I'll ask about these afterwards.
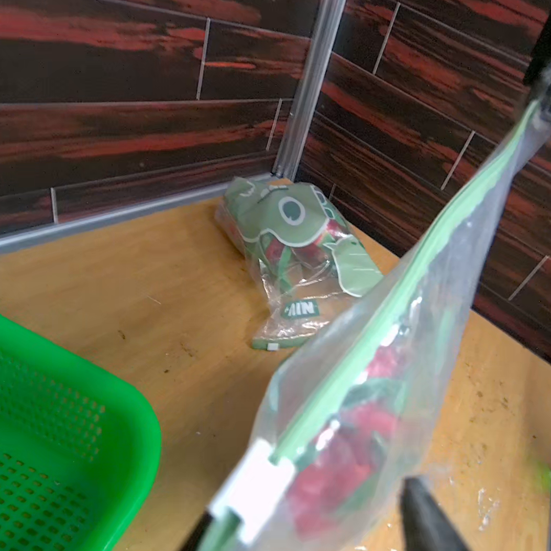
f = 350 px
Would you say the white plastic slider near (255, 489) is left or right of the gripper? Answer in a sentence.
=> The answer is left.
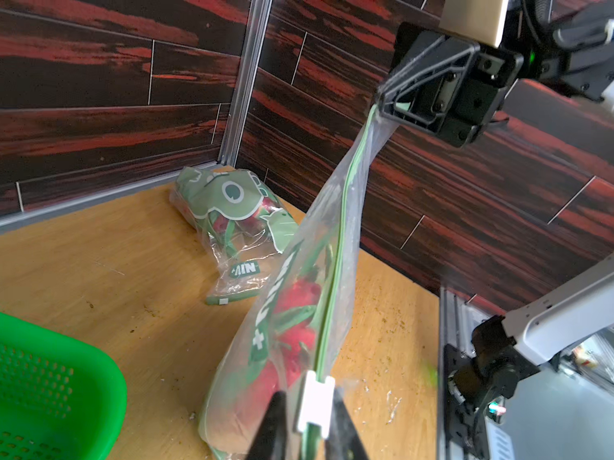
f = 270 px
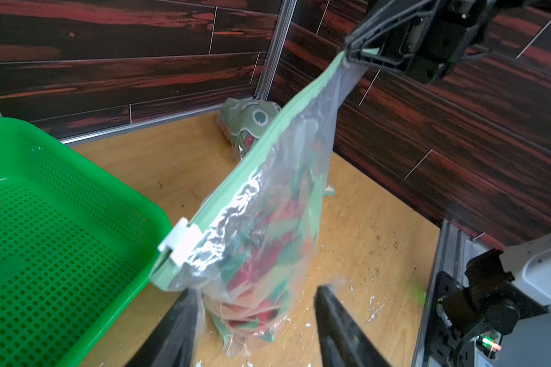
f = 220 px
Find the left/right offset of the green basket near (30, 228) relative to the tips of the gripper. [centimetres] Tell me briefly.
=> 33.2 cm to the left, roughly.
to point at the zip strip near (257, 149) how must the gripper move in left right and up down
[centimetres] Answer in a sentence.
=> Move the gripper 0.3 cm to the right and 4.0 cm up.
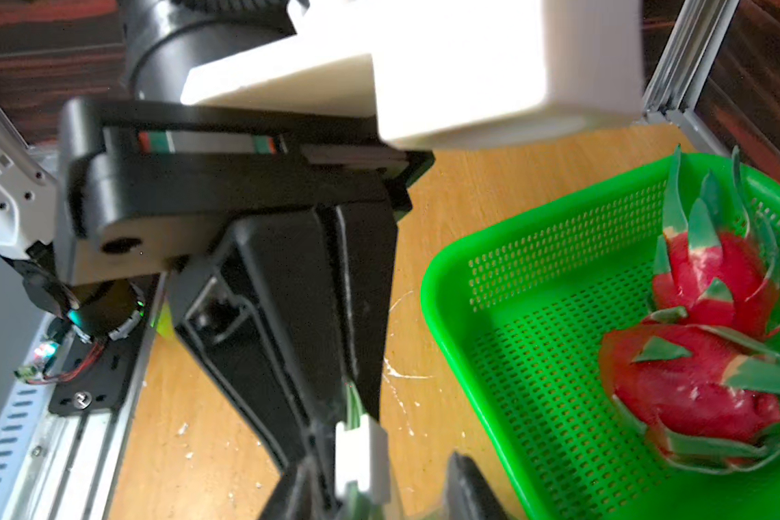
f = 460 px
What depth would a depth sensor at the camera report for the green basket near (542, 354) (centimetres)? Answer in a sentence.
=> I'd say 45.3 cm.
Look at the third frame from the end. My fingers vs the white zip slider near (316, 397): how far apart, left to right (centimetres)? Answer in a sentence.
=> That's 0.5 cm to the right.
